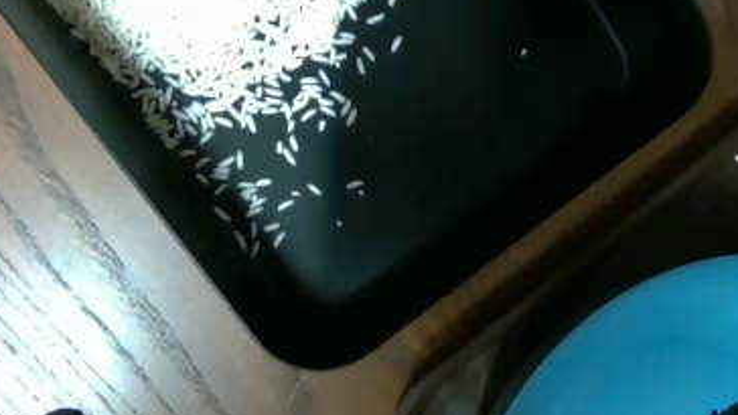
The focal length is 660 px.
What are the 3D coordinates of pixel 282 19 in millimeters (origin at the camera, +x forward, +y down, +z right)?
(238, -68, -31)

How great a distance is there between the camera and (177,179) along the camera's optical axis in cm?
23.6

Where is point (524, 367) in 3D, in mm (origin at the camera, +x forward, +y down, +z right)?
(251, 62, 60)

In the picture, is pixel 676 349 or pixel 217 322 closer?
pixel 217 322

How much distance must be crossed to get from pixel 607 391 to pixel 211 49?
20.5 cm

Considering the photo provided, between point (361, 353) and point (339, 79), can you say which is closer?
point (361, 353)

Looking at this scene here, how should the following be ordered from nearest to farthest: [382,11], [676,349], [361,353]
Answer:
[361,353]
[382,11]
[676,349]

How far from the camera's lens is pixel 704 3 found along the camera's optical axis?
0.264m

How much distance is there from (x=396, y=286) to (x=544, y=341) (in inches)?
2.61

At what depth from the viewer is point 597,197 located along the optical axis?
0.866ft

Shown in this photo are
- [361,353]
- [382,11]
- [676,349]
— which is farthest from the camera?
[676,349]

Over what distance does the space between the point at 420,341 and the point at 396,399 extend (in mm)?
25

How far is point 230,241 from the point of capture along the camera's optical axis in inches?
9.53

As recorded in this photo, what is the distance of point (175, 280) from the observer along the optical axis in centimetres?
24.4

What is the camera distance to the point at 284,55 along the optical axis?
239mm

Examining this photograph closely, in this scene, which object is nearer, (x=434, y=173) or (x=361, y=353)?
(x=361, y=353)

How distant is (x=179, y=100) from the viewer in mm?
235

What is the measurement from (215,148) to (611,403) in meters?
0.188

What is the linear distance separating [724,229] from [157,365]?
0.236 meters

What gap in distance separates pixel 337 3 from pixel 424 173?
0.070 meters

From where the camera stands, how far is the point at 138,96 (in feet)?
0.765

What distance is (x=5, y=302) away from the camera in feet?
0.777

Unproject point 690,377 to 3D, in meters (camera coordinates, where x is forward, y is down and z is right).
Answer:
(0.272, 0.072, 0.136)
